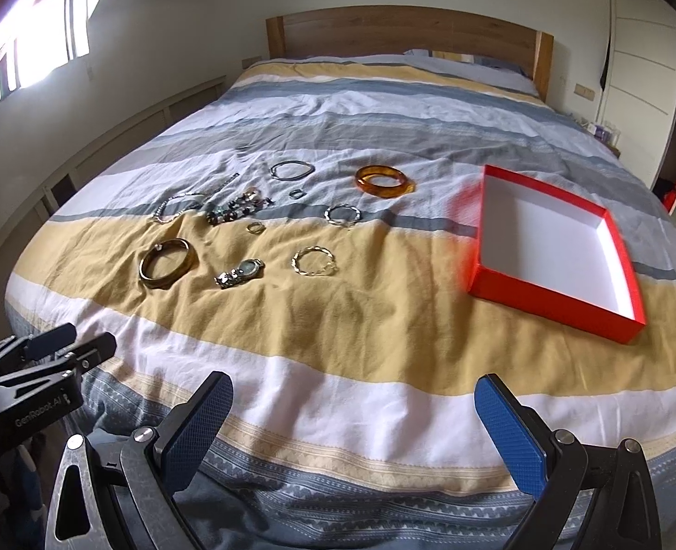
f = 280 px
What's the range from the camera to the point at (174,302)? Roughly 0.245 metres
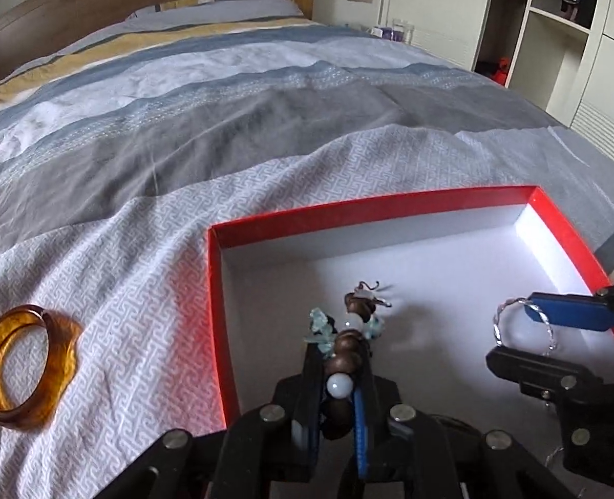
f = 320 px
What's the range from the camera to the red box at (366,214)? Roughly 0.151 metres
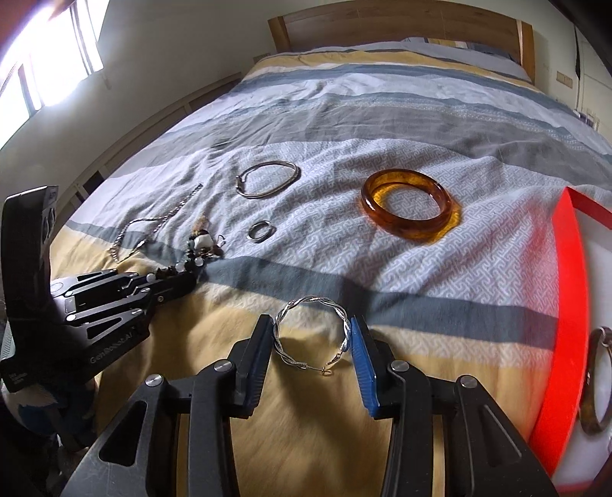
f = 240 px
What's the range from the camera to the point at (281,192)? Roughly 0.208 metres
